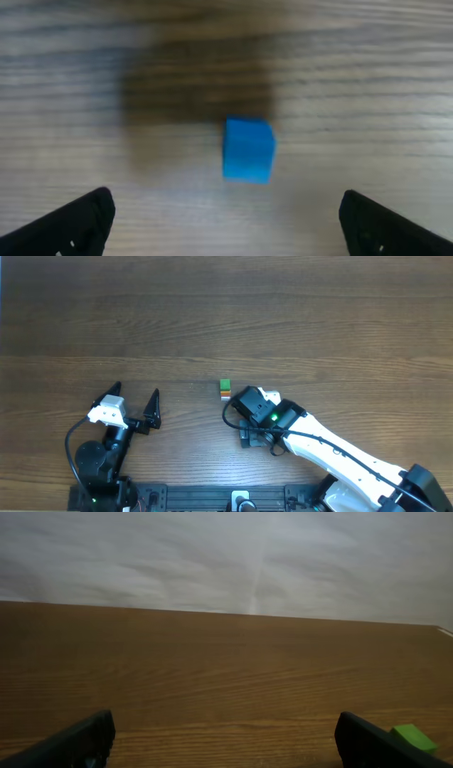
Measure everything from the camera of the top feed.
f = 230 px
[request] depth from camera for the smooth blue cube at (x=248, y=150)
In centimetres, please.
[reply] About 12.5 cm.
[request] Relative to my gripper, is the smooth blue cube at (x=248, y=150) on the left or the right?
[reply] Right.
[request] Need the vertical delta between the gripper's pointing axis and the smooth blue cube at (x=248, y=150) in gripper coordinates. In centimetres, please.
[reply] 0.5 cm up.
